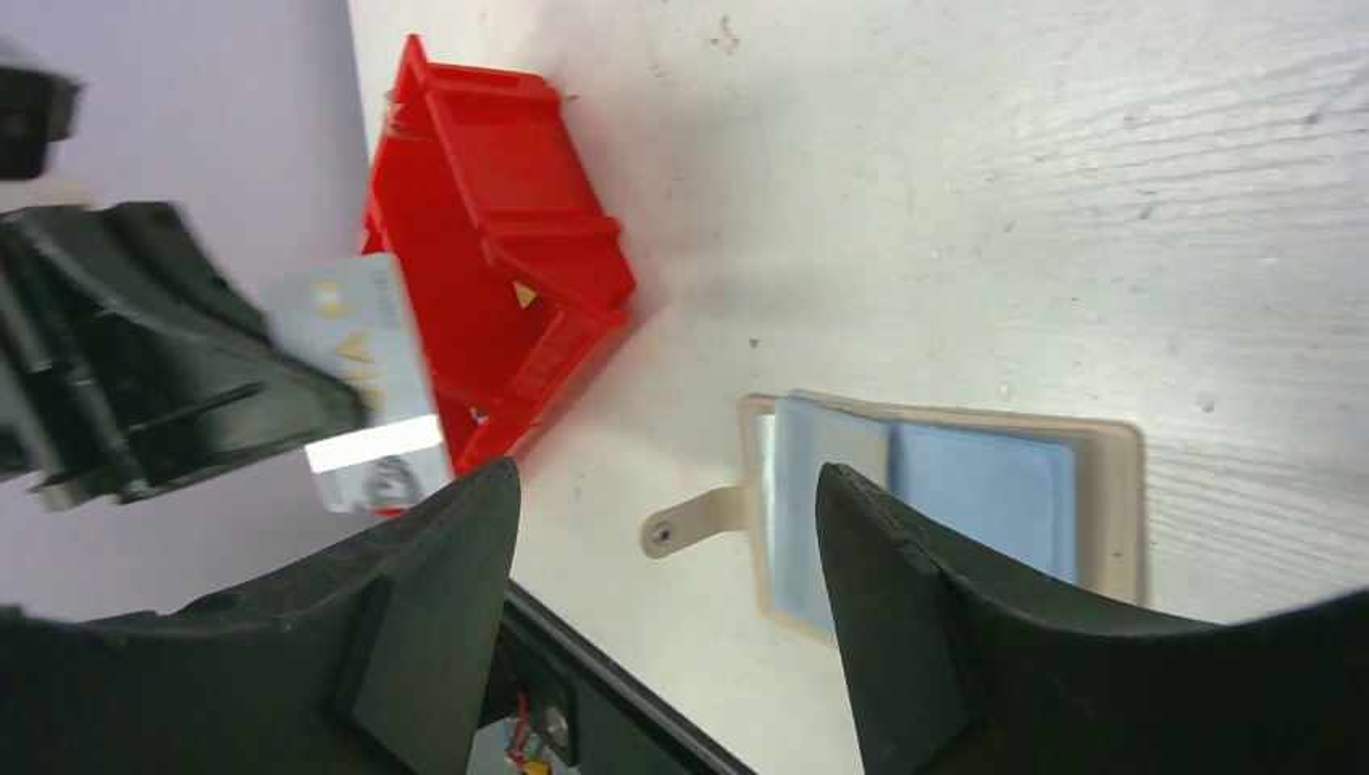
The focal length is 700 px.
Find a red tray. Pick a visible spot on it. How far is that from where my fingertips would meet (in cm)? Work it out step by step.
Where the fingertips would meet: pixel (664, 472), depth ≈ 14.9 cm
Red tray: pixel (491, 225), depth ≈ 32.0 cm
Ahead = object depth − fingertip depth = 32.0 − 14.9 = 17.1 cm
Right of the fingertips ≈ -8.3 cm
Down from the fingertips ≈ -9.2 cm
Distance = √(ahead² + right² + down²) = √(17.1² + (-8.3)² + (-9.2)²) = 21.1 cm
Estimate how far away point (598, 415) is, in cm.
42.2
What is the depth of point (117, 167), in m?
0.60
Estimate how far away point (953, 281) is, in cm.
22.9
